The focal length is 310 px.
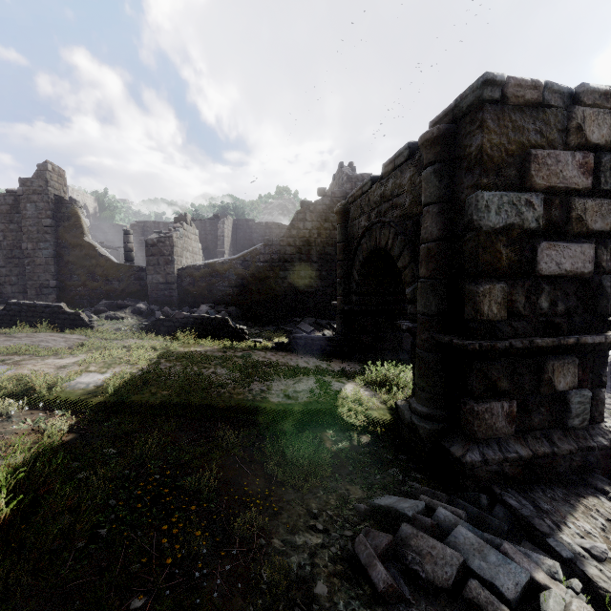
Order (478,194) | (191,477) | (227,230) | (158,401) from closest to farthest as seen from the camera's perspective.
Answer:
(191,477) → (478,194) → (158,401) → (227,230)

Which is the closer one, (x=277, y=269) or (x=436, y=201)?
(x=436, y=201)

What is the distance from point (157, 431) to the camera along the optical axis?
5.07m

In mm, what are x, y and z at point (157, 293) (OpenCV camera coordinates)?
(-7232, -581, 14883)

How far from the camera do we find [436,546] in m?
3.34

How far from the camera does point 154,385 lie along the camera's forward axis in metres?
6.11

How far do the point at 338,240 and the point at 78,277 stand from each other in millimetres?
12930

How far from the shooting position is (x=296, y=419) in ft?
19.9

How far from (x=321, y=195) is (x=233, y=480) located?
13.7 m

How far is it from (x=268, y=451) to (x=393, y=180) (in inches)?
247

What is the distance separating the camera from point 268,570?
304 cm

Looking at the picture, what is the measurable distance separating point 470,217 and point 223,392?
5.40m

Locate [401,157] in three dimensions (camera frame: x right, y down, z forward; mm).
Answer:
(2077, -3214, 6613)

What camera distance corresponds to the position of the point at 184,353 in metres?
8.16

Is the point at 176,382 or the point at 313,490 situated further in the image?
the point at 176,382

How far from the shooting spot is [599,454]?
16.3ft

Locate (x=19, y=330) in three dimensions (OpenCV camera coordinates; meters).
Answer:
(-8.34, 0.74, 8.91)

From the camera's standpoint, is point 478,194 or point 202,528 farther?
point 478,194

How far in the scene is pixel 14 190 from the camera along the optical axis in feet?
47.3

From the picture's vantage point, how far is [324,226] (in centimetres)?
1548

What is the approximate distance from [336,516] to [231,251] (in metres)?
31.6

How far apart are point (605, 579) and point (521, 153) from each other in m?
5.22

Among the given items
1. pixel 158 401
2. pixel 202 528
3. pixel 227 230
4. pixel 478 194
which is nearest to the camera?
pixel 202 528
